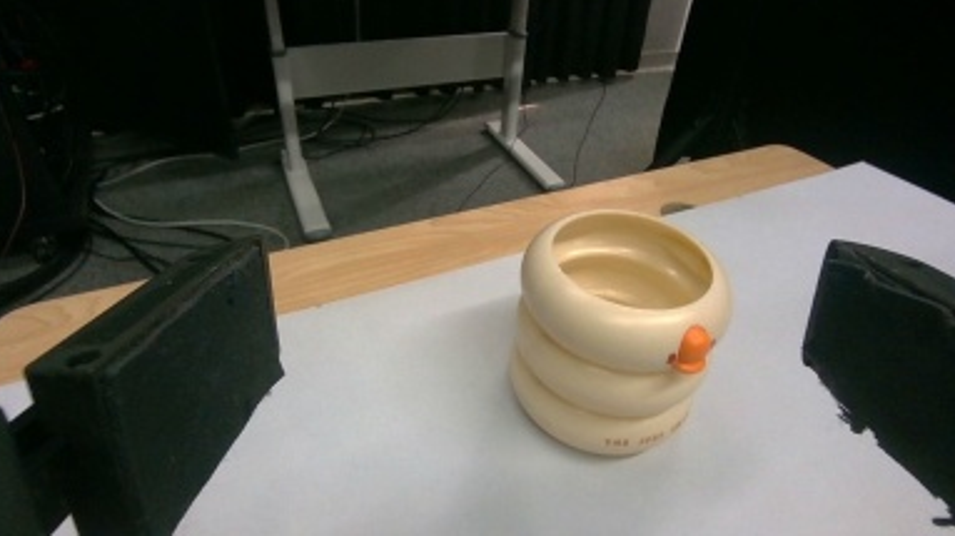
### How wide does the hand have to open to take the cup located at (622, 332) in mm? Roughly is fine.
90mm

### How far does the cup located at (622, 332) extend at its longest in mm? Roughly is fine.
128mm

